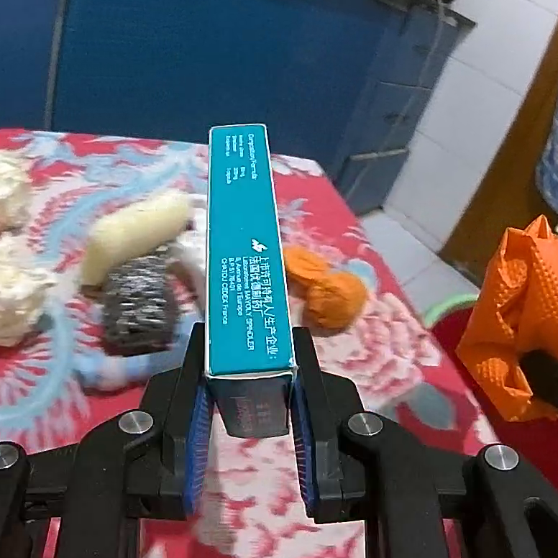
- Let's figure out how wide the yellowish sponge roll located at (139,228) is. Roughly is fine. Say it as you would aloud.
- Three centimetres
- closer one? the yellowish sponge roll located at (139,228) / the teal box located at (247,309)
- The teal box
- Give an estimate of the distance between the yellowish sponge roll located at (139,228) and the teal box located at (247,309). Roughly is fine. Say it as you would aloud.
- Sixteen centimetres
